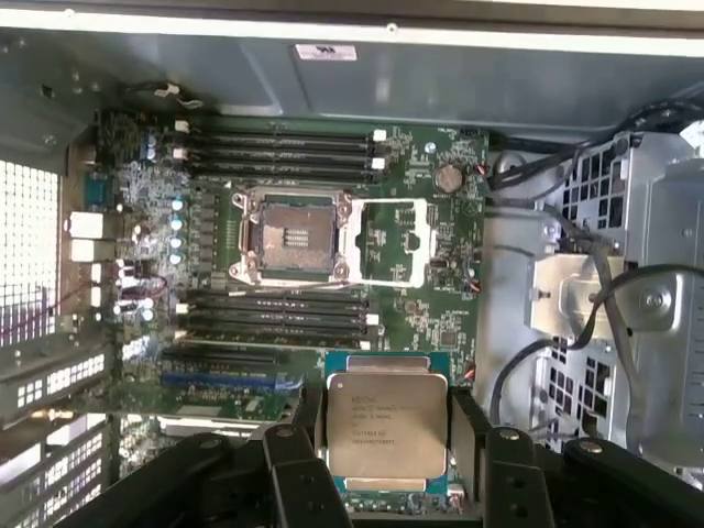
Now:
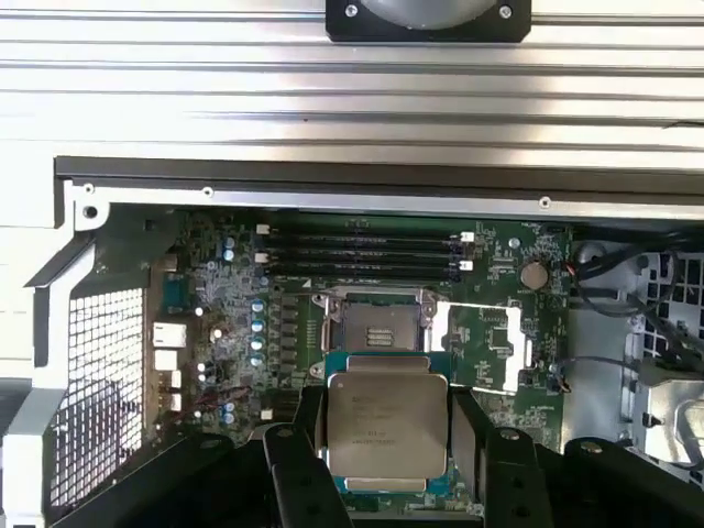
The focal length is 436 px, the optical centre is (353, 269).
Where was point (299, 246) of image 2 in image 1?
[220, 148]
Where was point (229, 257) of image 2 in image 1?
[150, 156]
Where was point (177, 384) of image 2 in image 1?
[96, 278]
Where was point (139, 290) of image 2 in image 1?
[53, 176]
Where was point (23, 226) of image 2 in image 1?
out of view
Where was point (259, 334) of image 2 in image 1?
[179, 233]
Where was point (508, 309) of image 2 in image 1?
[415, 201]
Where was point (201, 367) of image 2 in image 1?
[121, 264]
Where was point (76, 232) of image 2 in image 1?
out of view
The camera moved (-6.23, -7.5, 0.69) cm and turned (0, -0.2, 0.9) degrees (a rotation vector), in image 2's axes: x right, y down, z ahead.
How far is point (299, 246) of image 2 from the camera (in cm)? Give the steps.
Match in image 1: (220, 148)
Lens distortion: small
With the camera's turn undone = (220, 148) rotated by (0, 0.2, -0.9) degrees = (220, 150)
Shift in y = 150 − 246 = -96 px
Pixels from centre = 150 − 269 = -119 px
Depth = (focal length × move down − pixels from centre × move ahead) ÷ shift = (436 × (-7.5) − (-119) × 0.69) ÷ (-96) = (-3270 − (-82.11)) ÷ (-96) = -3187.89 ÷ (-96) = 33.2 cm
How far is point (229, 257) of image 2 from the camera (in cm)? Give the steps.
Match in image 1: (150, 156)
Lens distortion: small
With the camera's turn undone = (150, 156) rotated by (0, 0.2, -0.9) degrees = (150, 159)
Shift in y = 159 − 257 = -98 px
Pixels from centre = 159 − 269 = -110 px
Depth = (focal length × move down − pixels from centre × move ahead) ÷ shift = (436 × (-7.5) − (-110) × 0.69) ÷ (-98) = (-3270 − (-75.9)) ÷ (-98) = -3194.1 ÷ (-98) = 32.6 cm
